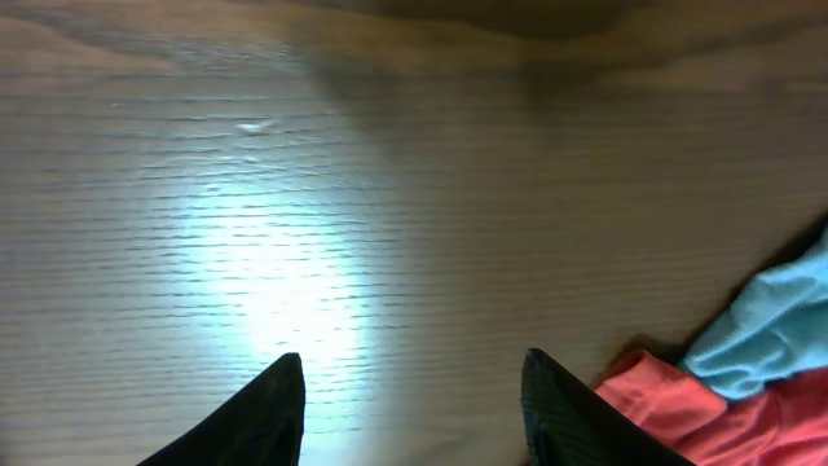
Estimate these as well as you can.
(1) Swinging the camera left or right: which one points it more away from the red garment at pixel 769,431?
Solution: Left
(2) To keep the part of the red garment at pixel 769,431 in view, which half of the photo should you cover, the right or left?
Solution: Left
